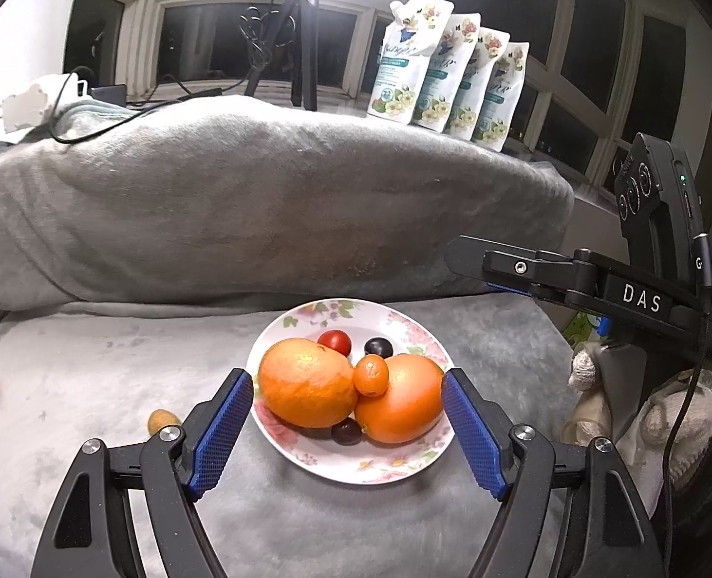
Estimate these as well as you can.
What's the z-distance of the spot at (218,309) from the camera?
Measured from the camera, the spot at (218,309) is 294 mm away.
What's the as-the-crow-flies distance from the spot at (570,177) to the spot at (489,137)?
Measured point to point, the spot at (570,177) and the spot at (489,137) are 1435 mm apart.
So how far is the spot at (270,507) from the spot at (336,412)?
The distance of the spot at (270,507) from the spot at (336,412) is about 88 mm.
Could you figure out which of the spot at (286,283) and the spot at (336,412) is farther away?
Between the spot at (286,283) and the spot at (336,412), the one lying at greater depth is the spot at (286,283).
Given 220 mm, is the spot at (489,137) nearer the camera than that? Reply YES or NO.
NO
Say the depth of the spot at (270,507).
The distance from the camera to the spot at (270,507) comes out to 160 mm.
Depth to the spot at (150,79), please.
The range from the camera to the spot at (150,79) is 594 mm.
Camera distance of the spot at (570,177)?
The depth of the spot at (570,177) is 1356 mm.
